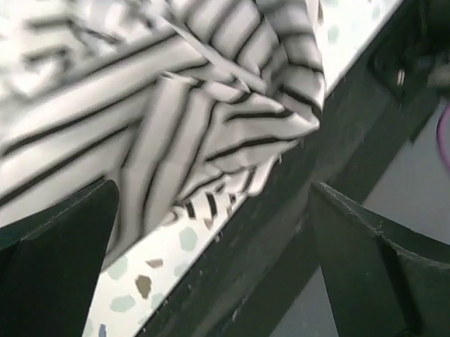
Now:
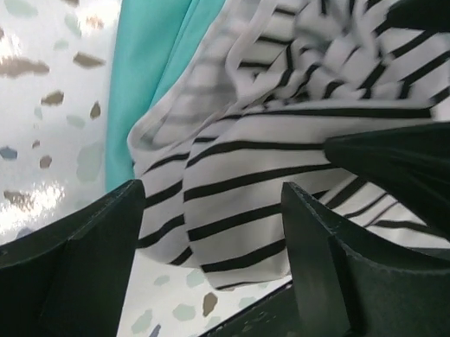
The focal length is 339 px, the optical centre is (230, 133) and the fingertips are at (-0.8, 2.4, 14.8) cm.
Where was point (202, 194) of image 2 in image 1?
[9, 200]
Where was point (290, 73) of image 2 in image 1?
[73, 50]
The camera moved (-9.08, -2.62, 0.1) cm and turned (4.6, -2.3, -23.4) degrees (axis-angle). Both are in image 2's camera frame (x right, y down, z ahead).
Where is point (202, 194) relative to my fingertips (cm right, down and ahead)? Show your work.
Same point in image 1: (9, 200)
Lens distortion: small
Corrected for the turn = (9, 200) rotated by (-4.6, 2.3, 23.4) degrees = (12, 136)
Parallax in x = 12 - 202 = -190 px
Pixels from centre = 12 - 230 = -218 px
Depth = (focal length * move right - pixels from centre * move ahead) / parallax = (339 * (-9.08) - (-218) * 0.1) / (-190) = (-3078.12 - (-21.8)) / (-190) = -3056.32 / (-190) = 16.1 cm
Right of the camera = (x - centre x) * depth / focal length = (202 - 230) * 16.1 / 339 = -1.3 cm
Down from the camera = (y - centre y) * depth / focal length = (194 - 133) * 16.1 / 339 = 2.9 cm
From the fingertips = (right, down, depth) - fingertips = (-1.3, 2.9, 16.1) - (-0.8, 2.4, 14.8) = (-0.5, 0.5, 1.3) cm
Between the fingers? maybe
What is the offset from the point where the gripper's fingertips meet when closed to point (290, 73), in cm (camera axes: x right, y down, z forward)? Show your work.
Same point in image 1: (73, 50)
Lens distortion: small
Corrected for the turn = (73, 50) rotated by (-4.6, 2.3, 23.4) degrees = (131, 28)
Parallax in x = 131 - 290 = -159 px
Pixels from centre = 131 - 230 = -99 px
Depth = (focal length * move right - pixels from centre * move ahead) / parallax = (339 * (-9.08) - (-99) * 0.1) / (-159) = (-3078.12 - (-9.9)) / (-159) = -3068.22 / (-159) = 19.3 cm
Right of the camera = (x - centre x) * depth / focal length = (290 - 230) * 19.3 / 339 = 3.4 cm
Down from the camera = (y - centre y) * depth / focal length = (73 - 133) * 19.3 / 339 = -3.4 cm
From the fingertips = (right, down, depth) - fingertips = (3.4, -3.4, 19.3) - (-0.8, 2.4, 14.8) = (4.2, -5.8, 4.5) cm
Between the fingers? no
